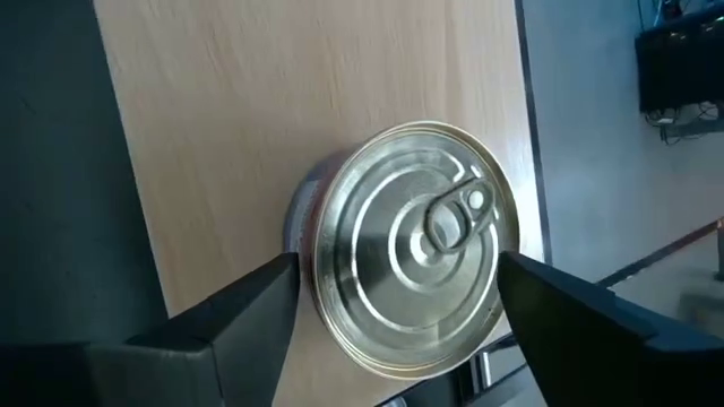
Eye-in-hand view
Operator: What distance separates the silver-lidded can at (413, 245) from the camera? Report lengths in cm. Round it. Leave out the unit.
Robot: 12
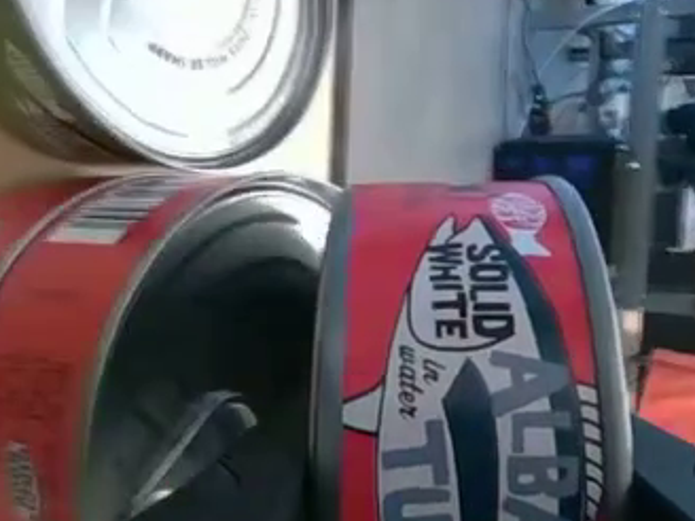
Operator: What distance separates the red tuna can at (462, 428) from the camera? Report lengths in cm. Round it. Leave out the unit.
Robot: 7
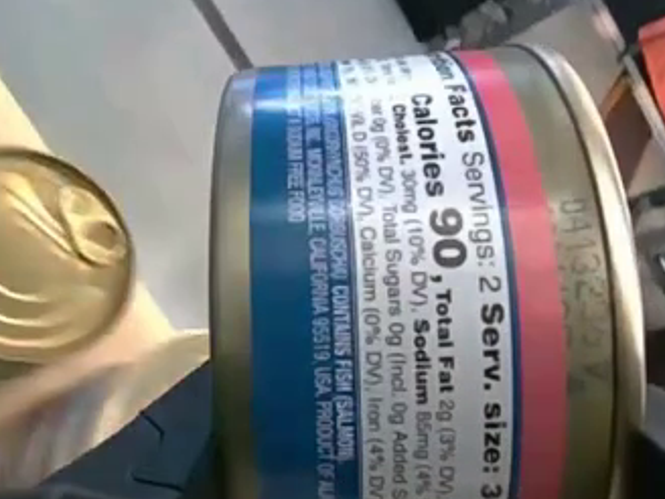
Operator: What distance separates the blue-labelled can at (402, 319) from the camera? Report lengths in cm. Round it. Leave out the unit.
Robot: 7
